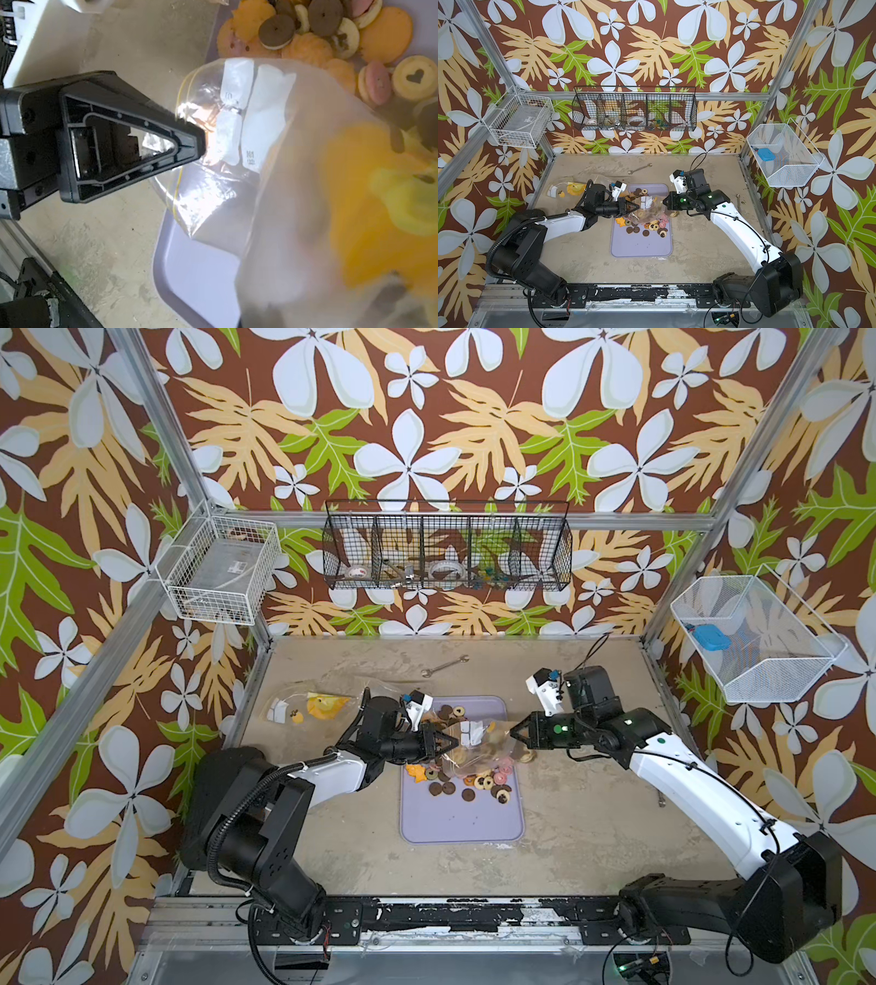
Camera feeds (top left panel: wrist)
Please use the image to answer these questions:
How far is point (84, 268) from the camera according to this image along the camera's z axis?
51.1 cm

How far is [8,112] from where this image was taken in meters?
0.189

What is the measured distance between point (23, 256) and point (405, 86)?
60.4 centimetres

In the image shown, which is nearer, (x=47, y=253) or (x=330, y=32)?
(x=330, y=32)

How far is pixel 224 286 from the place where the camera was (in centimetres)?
35.4

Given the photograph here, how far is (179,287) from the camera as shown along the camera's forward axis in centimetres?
39.2

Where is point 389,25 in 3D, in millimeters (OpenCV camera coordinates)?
(127, -96, 248)

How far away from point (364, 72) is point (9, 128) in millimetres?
214

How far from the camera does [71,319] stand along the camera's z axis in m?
0.507

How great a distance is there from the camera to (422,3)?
240mm

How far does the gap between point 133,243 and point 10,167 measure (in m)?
0.267

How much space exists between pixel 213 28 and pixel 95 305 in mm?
350

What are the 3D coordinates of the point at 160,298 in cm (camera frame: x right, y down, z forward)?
(-5.9, 13.2, 41.6)

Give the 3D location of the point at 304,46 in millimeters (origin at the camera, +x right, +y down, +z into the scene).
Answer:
(68, -86, 269)

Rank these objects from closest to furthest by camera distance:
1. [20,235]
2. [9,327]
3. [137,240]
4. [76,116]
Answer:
[76,116] → [137,240] → [9,327] → [20,235]

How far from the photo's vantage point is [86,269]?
50.9 cm

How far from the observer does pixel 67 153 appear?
218mm

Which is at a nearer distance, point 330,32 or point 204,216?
point 204,216

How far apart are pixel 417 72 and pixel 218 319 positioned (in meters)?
0.267

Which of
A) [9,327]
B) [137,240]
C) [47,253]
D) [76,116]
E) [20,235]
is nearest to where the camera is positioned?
[76,116]

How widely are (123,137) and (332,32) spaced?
167 mm

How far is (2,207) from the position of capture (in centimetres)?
20.8

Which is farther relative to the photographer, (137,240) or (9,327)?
(9,327)
